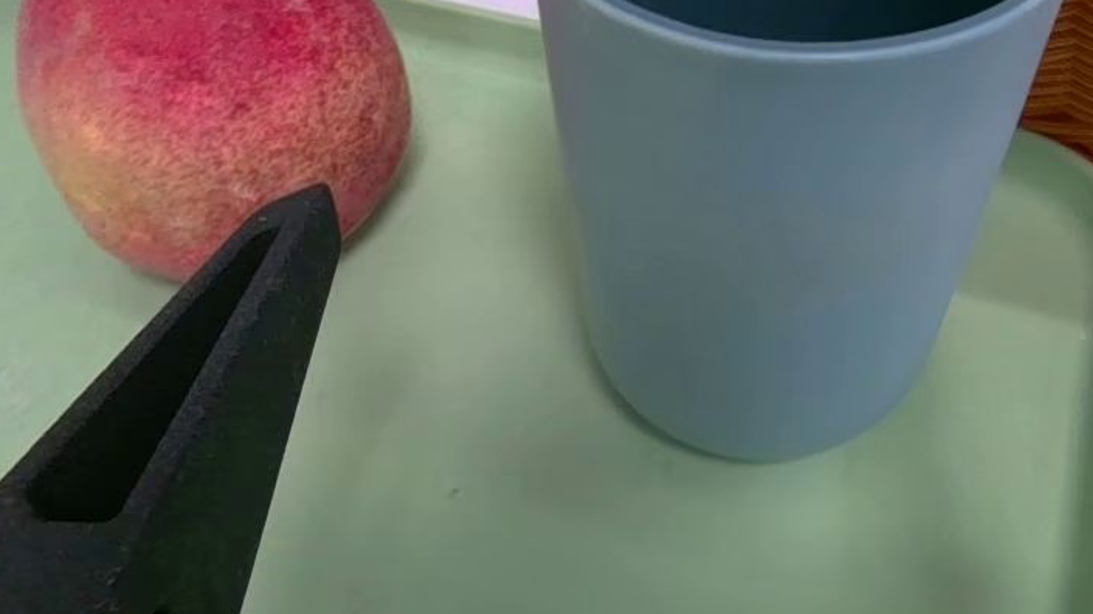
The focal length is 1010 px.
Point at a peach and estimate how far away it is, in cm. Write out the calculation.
Pixel: (216, 95)
Endpoints: (27, 125), (388, 29)
Span in pixels = sqrt((388 - 27)**2 + (125 - 29)**2) = 374 px
True span ~ 7.0 cm
Distance = focal length * true span / span in pixels = 1010 * 7.0 / 374 = 18.9 cm
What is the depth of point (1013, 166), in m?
0.235
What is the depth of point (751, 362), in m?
0.161
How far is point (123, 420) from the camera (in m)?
0.083
